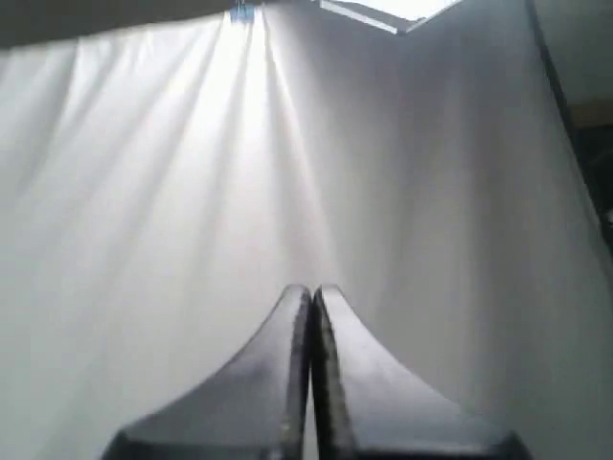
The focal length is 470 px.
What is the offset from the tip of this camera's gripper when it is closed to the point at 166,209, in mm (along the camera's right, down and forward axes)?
(-215, -35, 606)

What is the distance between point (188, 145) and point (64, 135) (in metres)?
0.17

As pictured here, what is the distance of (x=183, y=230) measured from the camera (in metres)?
0.73

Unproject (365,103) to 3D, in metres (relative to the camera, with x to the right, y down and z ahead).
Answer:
(0.102, -0.182, 0.805)

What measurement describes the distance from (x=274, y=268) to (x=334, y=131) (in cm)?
25.0

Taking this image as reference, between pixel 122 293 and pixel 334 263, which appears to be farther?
pixel 334 263

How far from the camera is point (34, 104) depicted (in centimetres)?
68.6

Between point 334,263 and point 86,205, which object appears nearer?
point 86,205

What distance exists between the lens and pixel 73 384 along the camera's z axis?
0.68 metres

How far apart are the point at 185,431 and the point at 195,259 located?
698 millimetres

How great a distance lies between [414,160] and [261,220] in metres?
0.29

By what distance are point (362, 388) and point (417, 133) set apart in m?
0.79

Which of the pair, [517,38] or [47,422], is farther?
[517,38]

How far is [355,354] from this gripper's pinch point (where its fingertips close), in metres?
0.04

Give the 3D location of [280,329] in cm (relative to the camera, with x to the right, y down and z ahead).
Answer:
(-0.5, 2.3, 9.1)

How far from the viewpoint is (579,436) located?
835 millimetres

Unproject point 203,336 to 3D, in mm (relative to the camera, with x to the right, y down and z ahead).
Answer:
(-156, 194, 725)

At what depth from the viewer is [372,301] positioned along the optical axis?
78.5cm

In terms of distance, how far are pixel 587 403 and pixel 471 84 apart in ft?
1.98

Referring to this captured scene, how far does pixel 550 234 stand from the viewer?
0.86m

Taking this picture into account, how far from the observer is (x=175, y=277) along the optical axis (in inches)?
28.50

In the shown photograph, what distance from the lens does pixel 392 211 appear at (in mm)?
811

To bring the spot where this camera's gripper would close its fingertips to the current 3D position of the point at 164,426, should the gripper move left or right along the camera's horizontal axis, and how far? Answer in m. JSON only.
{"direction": "left", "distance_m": 0.018}

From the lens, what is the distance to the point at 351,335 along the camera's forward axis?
0.09 metres

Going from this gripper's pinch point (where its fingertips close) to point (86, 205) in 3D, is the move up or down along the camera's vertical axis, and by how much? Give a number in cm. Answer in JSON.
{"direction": "up", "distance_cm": 4.0}
